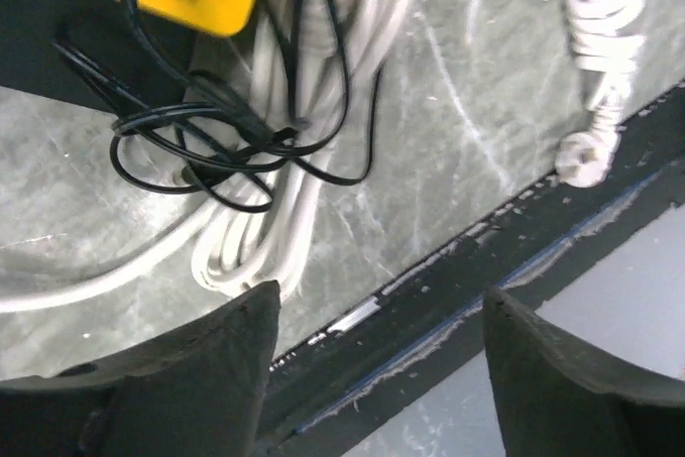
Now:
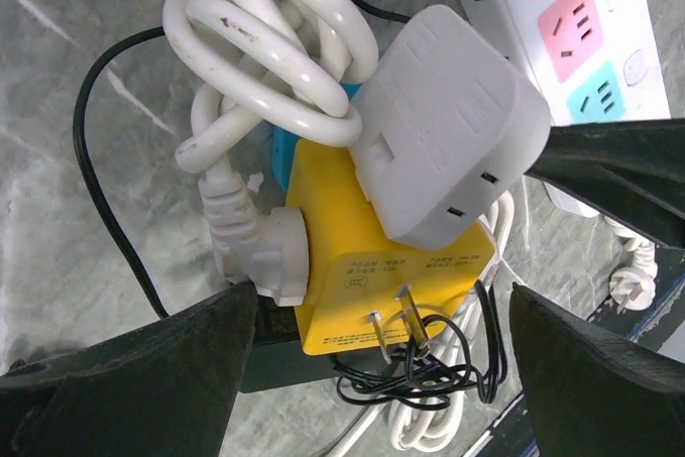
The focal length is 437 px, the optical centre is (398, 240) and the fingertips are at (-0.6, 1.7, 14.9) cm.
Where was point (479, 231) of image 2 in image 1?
out of view
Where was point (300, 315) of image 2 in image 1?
out of view
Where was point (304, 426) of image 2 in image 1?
[94, 179]
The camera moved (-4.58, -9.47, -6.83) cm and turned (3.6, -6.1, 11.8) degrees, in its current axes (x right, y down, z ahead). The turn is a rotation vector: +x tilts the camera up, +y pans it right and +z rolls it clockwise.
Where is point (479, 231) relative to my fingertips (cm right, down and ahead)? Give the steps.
Same point in image 1: out of view, so can't triangulate
Estimated depth: about 14.1 cm
Right of the camera = (x - centre x) * depth / focal length = (479 - 398) * 14.1 / 437 = 2.6 cm
Down from the camera = (y - centre y) * depth / focal length = (231 - 240) * 14.1 / 437 = -0.3 cm
From the fingertips = (right, down, depth) - fingertips = (2.6, -0.3, 14.1) - (-0.6, 1.7, 14.9) = (3.2, -2.0, -0.8) cm
Between the fingers? no
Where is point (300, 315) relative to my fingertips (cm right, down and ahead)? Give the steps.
Same point in image 1: out of view, so can't triangulate
Estimated depth: about 15.0 cm
Right of the camera = (x - centre x) * depth / focal length = (300 - 398) * 15.0 / 437 = -3.4 cm
Down from the camera = (y - centre y) * depth / focal length = (315 - 240) * 15.0 / 437 = 2.6 cm
From the fingertips = (right, down, depth) - fingertips = (-3.4, 2.6, 15.0) - (-0.6, 1.7, 14.9) = (-2.8, 0.9, 0.1) cm
Between the fingers? maybe
